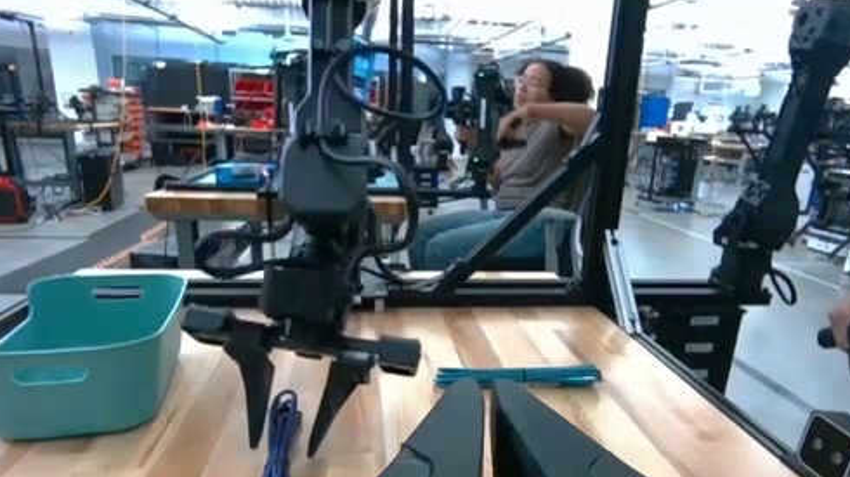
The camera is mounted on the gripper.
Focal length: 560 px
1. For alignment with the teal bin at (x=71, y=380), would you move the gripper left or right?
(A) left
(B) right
A
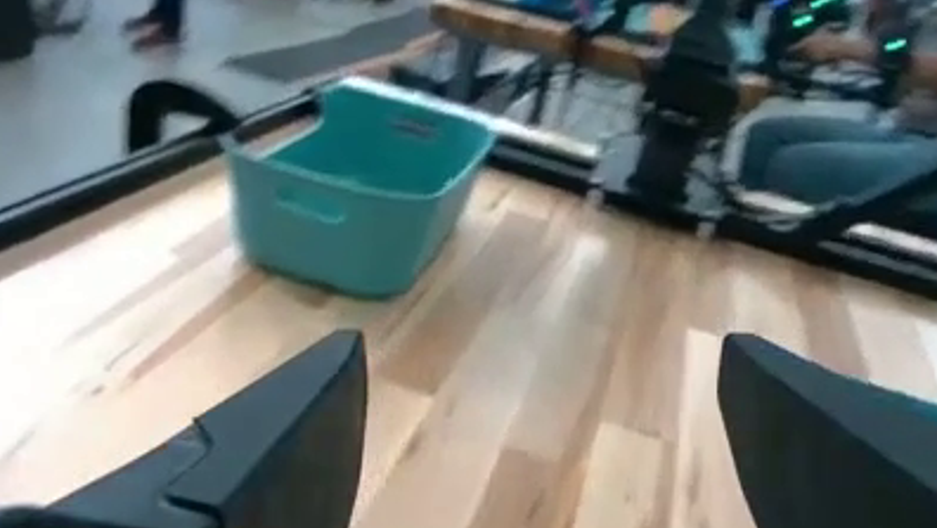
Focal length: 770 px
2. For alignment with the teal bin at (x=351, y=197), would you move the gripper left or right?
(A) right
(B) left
B
